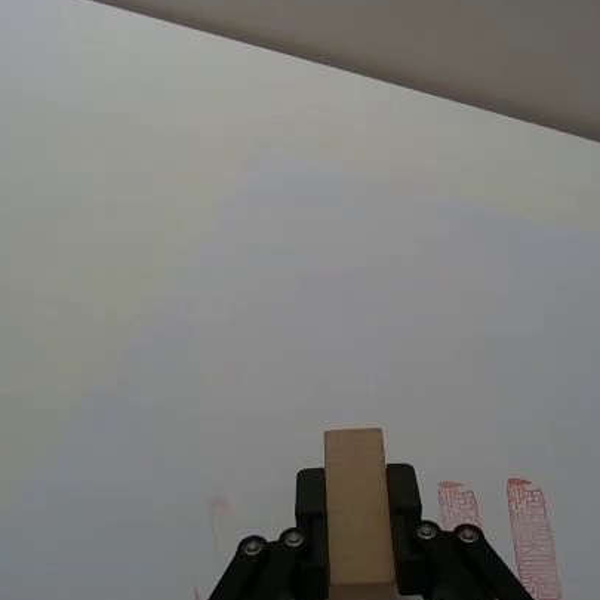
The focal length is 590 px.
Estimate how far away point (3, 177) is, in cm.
25.4
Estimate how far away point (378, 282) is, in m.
0.229
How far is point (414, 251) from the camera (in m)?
0.235
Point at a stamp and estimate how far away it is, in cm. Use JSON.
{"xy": [535, 551], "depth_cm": 18.9}
